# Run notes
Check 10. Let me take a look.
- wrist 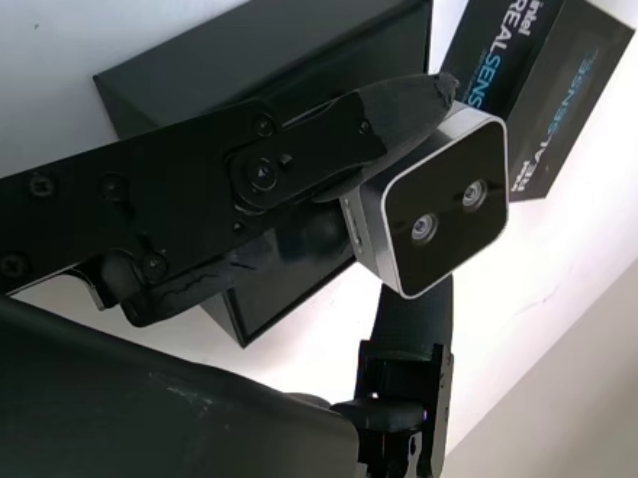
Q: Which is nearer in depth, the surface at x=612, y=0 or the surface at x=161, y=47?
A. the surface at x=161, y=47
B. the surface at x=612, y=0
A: A
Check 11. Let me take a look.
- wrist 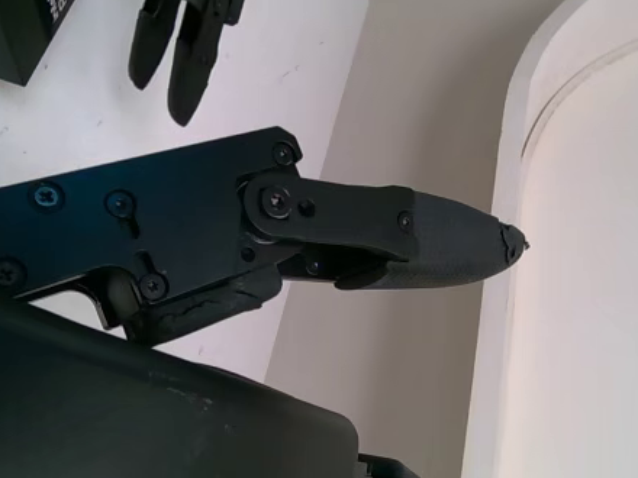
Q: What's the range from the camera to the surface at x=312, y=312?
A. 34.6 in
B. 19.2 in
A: A
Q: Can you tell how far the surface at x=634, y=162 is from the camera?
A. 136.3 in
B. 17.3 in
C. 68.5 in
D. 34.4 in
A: D
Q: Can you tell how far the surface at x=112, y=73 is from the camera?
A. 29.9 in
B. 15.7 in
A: B
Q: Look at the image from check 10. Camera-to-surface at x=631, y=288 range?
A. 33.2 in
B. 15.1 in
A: A
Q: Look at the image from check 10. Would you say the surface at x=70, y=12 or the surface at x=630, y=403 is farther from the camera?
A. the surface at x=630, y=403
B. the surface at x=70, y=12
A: A
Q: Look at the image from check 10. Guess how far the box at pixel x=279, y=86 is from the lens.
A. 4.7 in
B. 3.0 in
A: A
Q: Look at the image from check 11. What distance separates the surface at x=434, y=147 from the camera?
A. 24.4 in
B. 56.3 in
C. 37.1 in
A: C
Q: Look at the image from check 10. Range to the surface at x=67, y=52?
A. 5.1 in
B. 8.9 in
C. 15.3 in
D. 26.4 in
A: A
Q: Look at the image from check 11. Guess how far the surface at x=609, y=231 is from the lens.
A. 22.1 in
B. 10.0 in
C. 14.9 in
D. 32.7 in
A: D
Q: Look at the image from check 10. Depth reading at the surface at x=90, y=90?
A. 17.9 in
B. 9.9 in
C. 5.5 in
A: C
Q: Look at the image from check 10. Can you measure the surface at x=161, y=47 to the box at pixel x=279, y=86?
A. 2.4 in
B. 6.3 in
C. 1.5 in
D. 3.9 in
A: C
